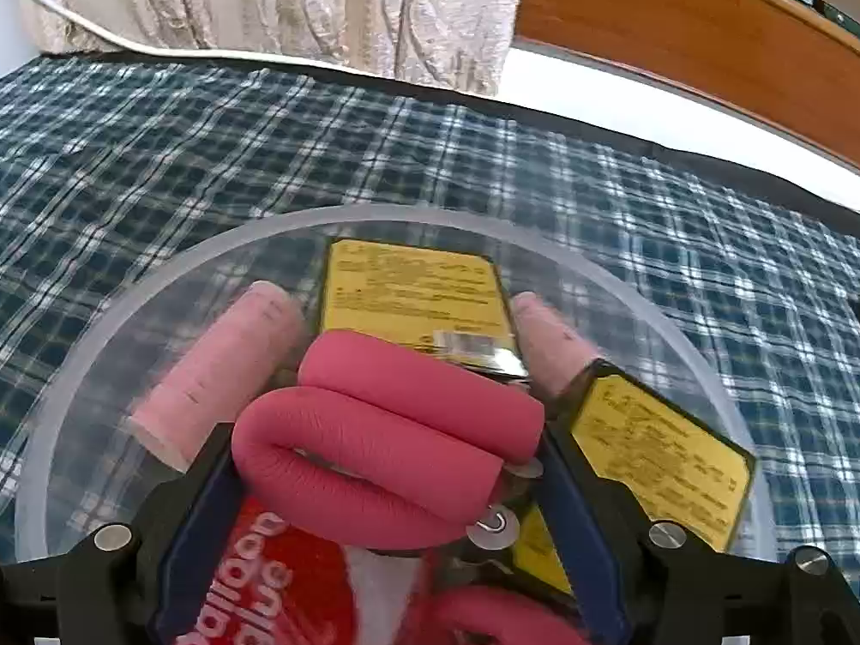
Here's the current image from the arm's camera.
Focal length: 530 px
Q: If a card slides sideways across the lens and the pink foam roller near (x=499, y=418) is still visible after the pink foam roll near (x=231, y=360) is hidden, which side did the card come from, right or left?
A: left
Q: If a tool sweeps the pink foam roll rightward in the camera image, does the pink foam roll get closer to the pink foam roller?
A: yes
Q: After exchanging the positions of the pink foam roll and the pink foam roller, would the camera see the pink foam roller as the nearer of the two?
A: no
